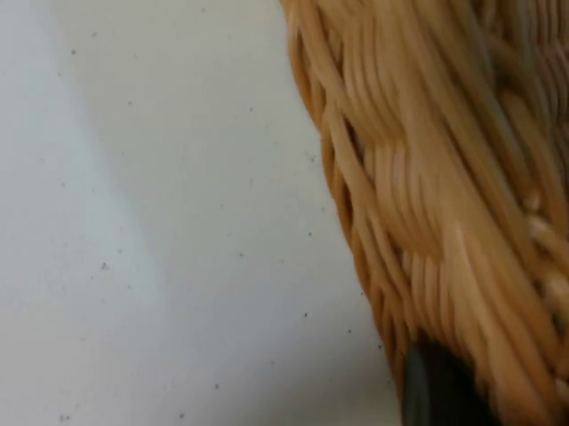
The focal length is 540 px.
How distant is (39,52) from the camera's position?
108mm

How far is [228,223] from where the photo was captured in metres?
0.122

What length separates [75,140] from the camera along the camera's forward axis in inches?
4.36

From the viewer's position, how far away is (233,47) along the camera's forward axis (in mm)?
123

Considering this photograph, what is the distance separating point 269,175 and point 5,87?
0.183 feet

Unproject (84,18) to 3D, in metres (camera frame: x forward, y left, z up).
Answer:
(0.111, 0.041, 0.041)

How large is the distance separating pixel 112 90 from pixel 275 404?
0.255ft

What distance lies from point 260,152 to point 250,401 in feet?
0.186

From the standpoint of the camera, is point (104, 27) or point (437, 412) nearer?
point (437, 412)

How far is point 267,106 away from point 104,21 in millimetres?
38

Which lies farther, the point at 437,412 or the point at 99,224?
the point at 99,224

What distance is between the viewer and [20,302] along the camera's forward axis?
0.351 feet

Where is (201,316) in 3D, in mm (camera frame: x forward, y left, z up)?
(120, 19, -21)

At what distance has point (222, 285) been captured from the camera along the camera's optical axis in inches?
4.78

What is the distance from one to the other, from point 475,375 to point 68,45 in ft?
0.325

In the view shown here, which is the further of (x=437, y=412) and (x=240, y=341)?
(x=240, y=341)

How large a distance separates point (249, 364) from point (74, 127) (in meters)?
0.063

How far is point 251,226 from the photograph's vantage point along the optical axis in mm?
123

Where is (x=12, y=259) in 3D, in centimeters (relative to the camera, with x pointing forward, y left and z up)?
(10.6, 5.3, -0.7)

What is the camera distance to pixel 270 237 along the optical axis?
4.92 inches

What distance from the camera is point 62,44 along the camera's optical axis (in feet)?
0.360
